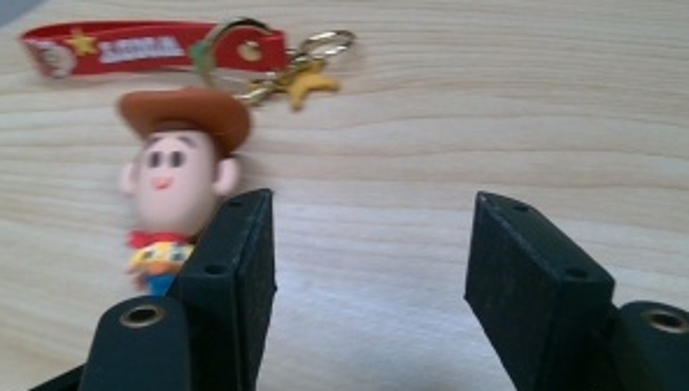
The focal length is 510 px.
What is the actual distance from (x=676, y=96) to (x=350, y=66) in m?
0.116

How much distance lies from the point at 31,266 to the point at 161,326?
0.114 m

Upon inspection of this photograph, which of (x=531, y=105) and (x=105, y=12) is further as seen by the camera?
(x=105, y=12)

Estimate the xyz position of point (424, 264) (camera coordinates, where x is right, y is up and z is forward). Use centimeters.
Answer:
(2.3, -2.0, 14.6)

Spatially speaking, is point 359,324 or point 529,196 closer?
point 359,324

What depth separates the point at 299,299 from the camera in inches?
5.56

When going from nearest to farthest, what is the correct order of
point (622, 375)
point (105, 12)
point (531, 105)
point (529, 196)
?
point (622, 375)
point (529, 196)
point (531, 105)
point (105, 12)

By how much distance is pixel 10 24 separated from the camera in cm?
23.2

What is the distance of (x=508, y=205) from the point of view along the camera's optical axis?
0.316 feet

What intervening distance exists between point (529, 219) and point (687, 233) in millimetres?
88

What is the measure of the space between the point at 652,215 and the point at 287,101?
0.126m

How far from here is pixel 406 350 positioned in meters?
0.131

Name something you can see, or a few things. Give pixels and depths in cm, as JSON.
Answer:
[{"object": "red strap", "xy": [150, 47], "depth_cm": 19.3}]

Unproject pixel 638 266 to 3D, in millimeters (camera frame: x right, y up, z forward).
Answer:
(82, -20, 142)

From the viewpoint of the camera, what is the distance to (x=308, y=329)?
0.136 metres

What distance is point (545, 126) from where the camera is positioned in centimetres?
17.5

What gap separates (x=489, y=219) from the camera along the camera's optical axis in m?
0.094

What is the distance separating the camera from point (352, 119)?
0.595 feet
